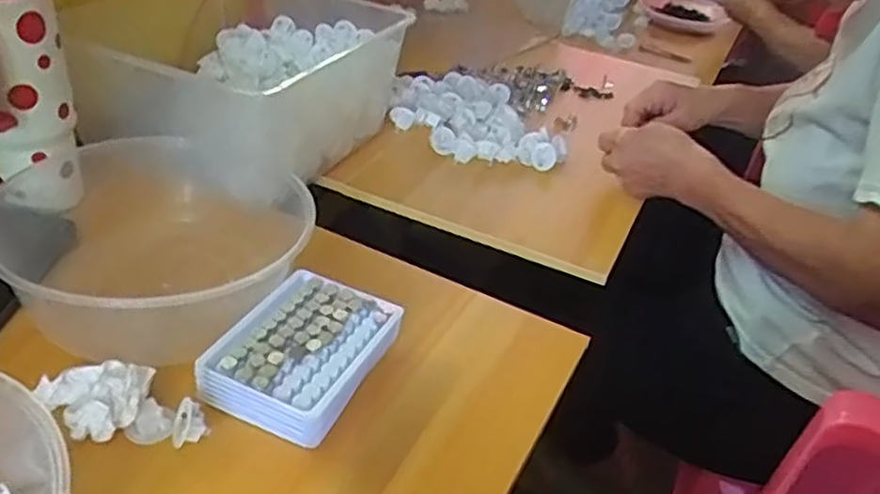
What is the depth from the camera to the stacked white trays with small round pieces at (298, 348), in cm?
51.9
